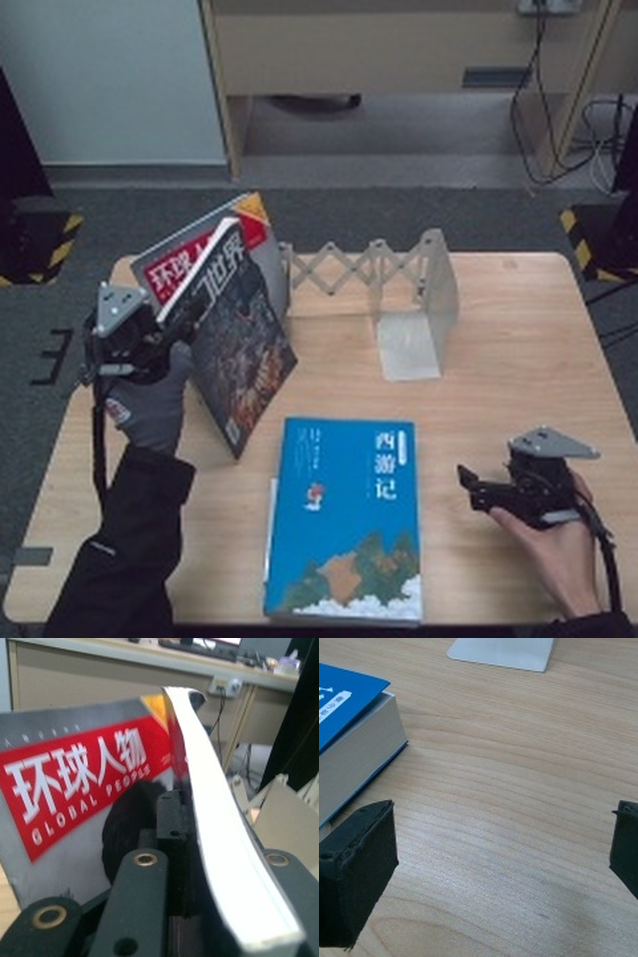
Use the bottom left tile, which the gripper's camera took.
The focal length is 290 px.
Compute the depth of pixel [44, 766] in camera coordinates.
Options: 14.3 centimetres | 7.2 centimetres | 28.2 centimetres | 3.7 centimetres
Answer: 14.3 centimetres
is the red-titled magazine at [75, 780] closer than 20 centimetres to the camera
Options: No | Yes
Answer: Yes
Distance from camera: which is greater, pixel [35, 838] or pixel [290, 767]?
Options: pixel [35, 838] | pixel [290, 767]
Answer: pixel [290, 767]
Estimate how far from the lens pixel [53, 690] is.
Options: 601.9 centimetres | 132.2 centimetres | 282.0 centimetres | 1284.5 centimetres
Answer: 132.2 centimetres
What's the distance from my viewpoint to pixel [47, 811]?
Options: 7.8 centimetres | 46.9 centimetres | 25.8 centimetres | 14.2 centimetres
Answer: 14.2 centimetres
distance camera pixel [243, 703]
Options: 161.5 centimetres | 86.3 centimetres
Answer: 161.5 centimetres
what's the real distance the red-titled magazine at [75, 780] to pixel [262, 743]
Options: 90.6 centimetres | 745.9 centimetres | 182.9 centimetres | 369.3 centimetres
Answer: 182.9 centimetres
